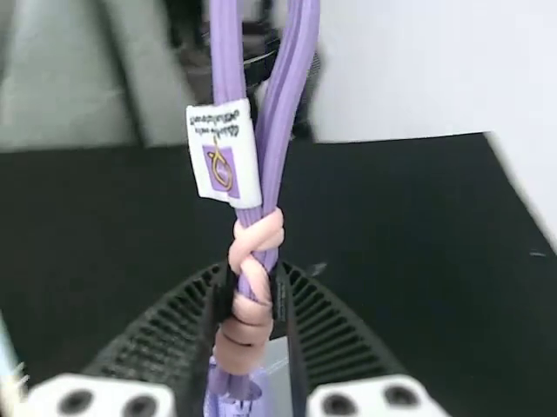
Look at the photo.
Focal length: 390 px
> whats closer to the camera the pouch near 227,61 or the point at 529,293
the pouch near 227,61
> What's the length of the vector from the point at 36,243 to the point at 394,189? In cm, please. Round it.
38 cm
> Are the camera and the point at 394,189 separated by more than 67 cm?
no
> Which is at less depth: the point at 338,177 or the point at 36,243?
the point at 36,243
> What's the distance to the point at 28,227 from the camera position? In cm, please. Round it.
39 cm
